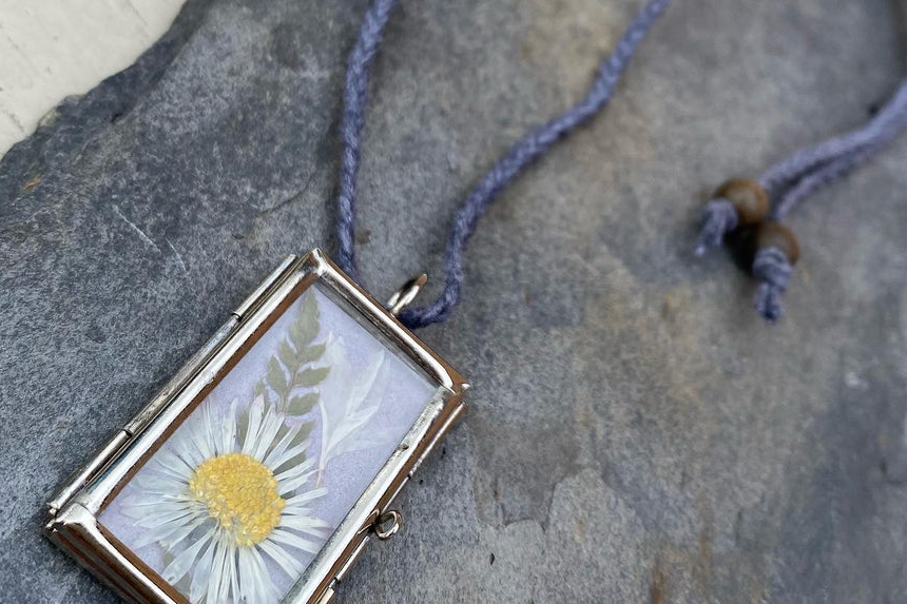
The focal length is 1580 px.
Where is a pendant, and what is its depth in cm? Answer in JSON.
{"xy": [263, 470], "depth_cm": 16.3}
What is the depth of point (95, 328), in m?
0.166
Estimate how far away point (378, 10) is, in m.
0.192
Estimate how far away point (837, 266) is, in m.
0.215
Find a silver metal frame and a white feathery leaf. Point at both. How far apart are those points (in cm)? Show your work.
Silver metal frame: pixel (166, 420), depth ≈ 16.0 cm
White feathery leaf: pixel (348, 403), depth ≈ 16.8 cm
Difference across the image ≈ 1.8 cm
Depth difference = 16.8 − 16.0 = 0.8 cm
Distance = √(difference across the image² + depth difference²) = √(1.8² + 0.8²) = 2.0 cm
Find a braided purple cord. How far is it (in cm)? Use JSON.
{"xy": [639, 22], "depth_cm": 21.0}
